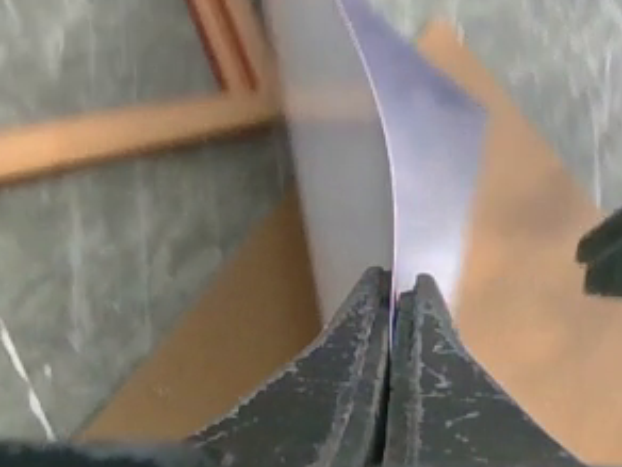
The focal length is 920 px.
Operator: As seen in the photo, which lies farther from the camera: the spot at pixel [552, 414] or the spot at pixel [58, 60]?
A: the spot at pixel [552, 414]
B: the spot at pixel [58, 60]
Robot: A
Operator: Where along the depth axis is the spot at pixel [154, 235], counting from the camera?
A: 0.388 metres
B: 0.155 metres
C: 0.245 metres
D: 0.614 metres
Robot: A
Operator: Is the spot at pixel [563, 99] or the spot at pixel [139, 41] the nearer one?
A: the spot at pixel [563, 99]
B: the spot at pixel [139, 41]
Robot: B
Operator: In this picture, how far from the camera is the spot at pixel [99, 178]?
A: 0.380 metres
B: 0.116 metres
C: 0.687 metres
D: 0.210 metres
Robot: A
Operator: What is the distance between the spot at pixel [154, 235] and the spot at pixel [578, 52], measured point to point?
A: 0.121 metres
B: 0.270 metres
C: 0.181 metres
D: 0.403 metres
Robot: D
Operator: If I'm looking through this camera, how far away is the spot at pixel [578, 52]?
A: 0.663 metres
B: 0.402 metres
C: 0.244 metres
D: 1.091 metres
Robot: A
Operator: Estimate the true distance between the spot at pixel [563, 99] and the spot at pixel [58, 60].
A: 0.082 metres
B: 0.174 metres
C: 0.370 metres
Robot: C
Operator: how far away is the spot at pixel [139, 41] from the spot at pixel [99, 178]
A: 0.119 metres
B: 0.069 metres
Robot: B
